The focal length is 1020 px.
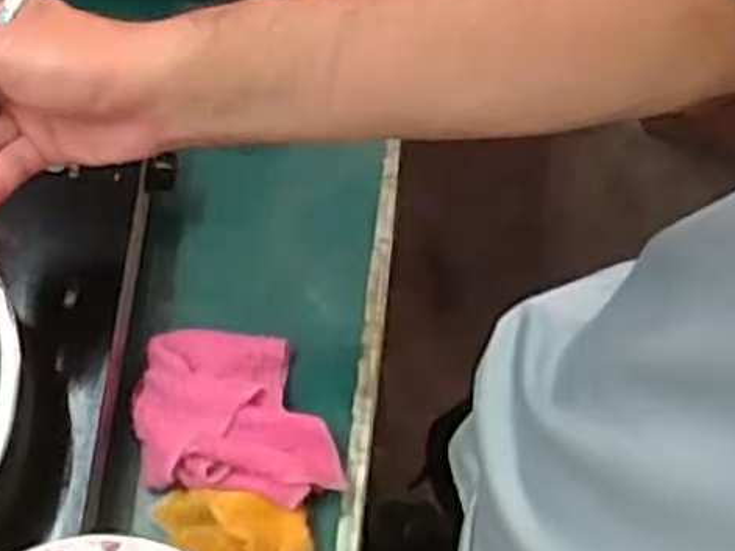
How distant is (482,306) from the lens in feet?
5.300

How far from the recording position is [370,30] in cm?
43.2

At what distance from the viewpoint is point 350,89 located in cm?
44.3

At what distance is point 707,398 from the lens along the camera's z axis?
0.318 metres

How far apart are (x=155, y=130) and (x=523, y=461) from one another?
207 millimetres

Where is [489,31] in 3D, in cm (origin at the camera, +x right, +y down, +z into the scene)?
(4.9, -10.1, 43.1)

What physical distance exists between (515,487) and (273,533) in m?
0.208

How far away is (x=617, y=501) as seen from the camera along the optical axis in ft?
1.143

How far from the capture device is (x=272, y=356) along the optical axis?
0.641 m

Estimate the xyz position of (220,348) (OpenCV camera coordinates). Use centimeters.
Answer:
(-9.2, 4.6, 63.5)

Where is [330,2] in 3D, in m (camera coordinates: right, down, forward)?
(-0.016, -0.116, 0.432)

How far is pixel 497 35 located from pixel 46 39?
18.8cm

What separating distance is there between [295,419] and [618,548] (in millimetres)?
288

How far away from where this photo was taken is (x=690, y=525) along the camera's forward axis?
1.028 feet

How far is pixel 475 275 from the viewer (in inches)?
63.75

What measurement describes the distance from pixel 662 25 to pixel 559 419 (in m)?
0.161

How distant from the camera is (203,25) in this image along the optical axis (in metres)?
0.427
